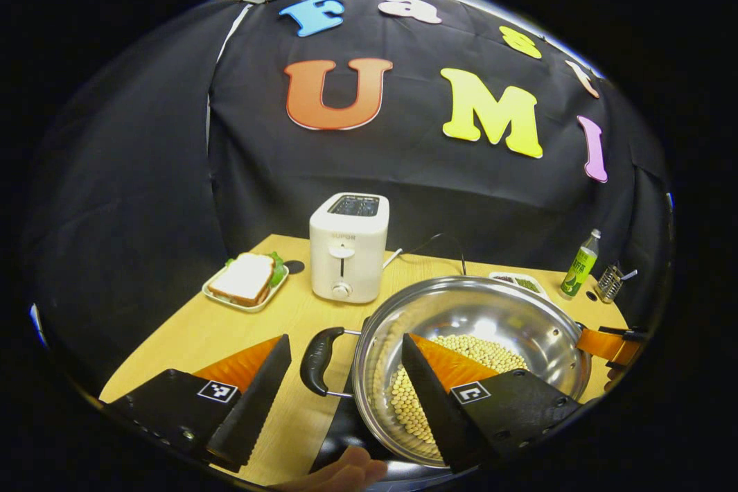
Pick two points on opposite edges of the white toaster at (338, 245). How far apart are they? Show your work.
True span ≈ 11.9 cm
Edges: (310, 242), (384, 250)
Apparent span = √((384 − 310)² + (250 − 242)²) = 74 px
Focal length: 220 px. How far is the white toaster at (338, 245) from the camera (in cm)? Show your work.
Distance from the camera = focal length × true span / apparent span = 220 × 11.9 / 74 = 35.4 cm
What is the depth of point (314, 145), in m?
0.570
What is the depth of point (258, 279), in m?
0.353
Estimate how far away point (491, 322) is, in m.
0.254
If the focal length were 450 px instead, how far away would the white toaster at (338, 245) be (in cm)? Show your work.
Distance from the camera = focal length × true span / apparent span = 450 × 11.9 / 74 = 72.4 cm
